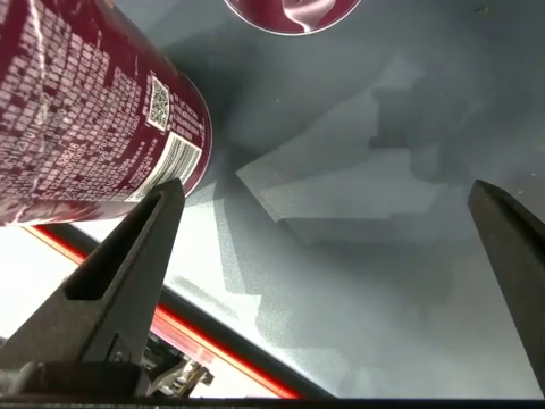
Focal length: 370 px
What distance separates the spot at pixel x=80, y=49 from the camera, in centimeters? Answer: 6.9 centimeters.
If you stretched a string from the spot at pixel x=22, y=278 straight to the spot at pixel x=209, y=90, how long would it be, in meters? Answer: 0.120 meters.
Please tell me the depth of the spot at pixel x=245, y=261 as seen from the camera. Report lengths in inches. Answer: 6.0 inches.
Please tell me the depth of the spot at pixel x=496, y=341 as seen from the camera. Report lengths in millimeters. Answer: 145 millimeters.
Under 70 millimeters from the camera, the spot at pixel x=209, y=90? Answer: Nope.
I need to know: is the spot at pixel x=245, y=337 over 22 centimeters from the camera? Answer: Nope.
